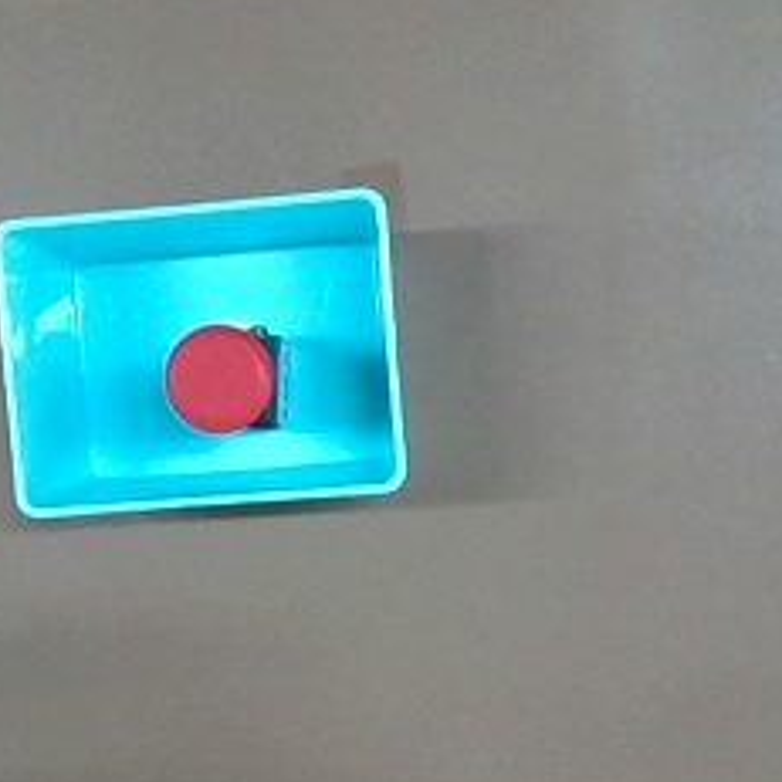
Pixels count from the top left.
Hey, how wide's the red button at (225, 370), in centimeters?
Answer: approximately 3.9 cm
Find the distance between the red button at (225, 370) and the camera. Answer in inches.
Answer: approximately 18.3 in
